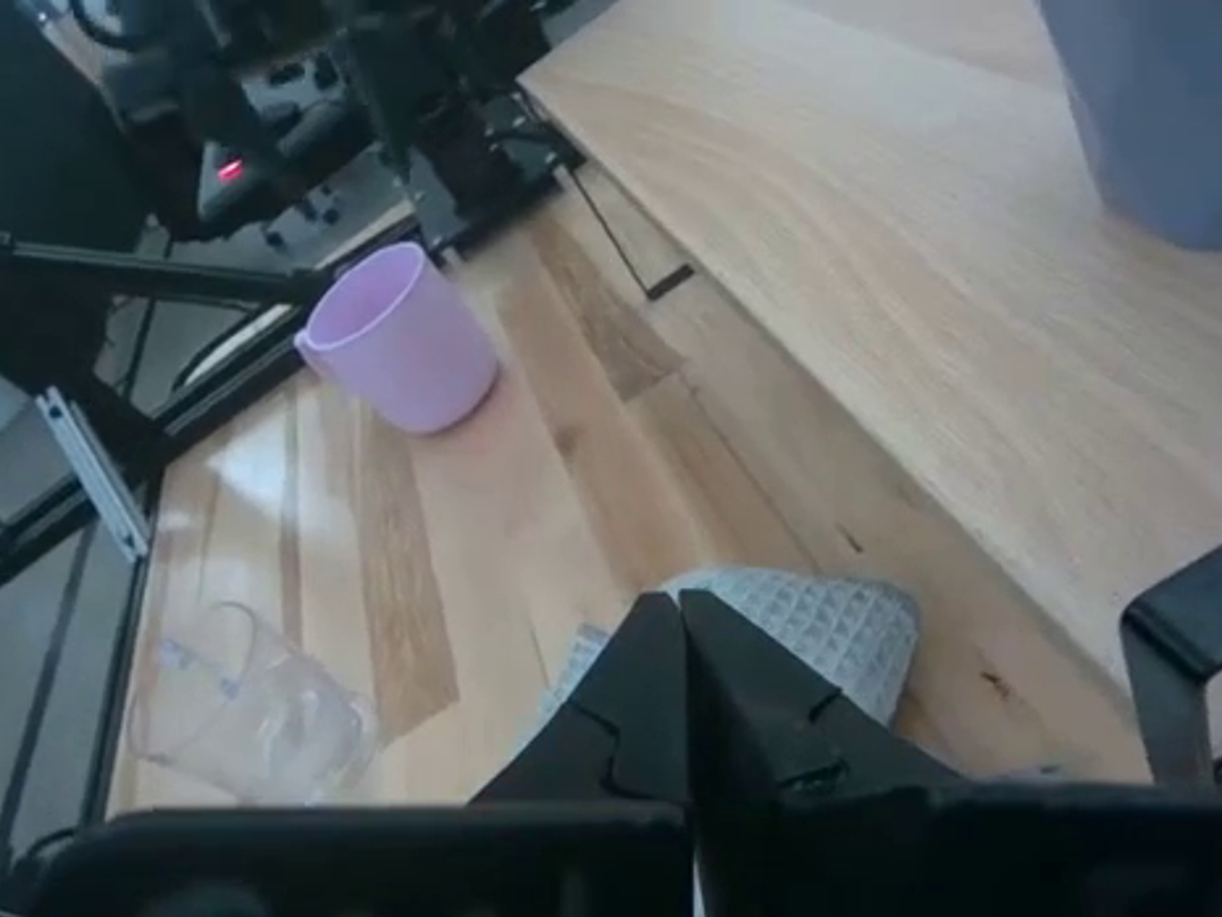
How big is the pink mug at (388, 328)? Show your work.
Physical span: about 11.7 cm
Endpoints: (339, 278), (472, 412)
Span in pixels = sqrt((472 - 339)^2 + (412 - 278)^2) = 189 px
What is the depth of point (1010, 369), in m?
0.163
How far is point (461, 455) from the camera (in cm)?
51.2
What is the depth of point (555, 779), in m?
0.061
